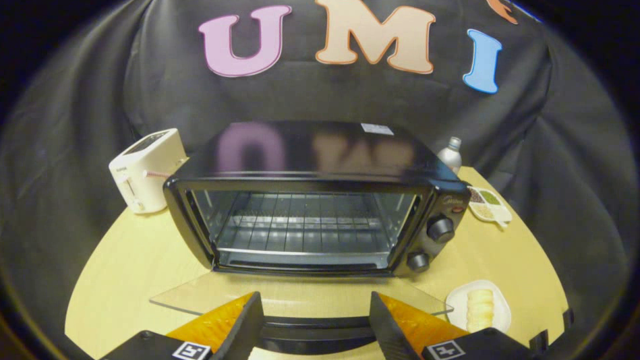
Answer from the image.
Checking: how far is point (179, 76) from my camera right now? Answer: 547 mm
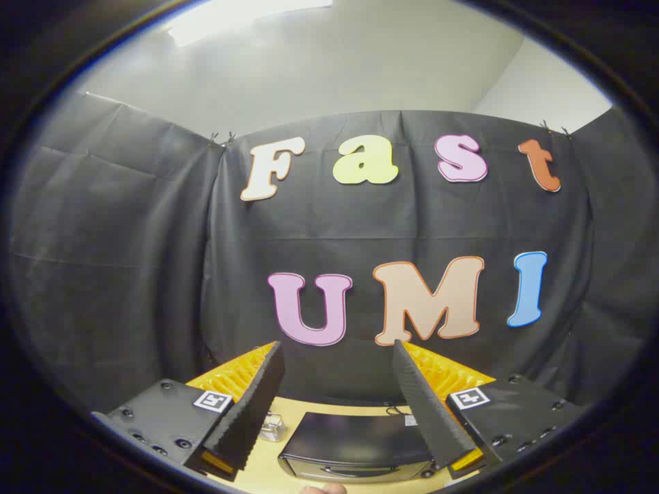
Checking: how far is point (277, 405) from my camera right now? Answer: 629 mm
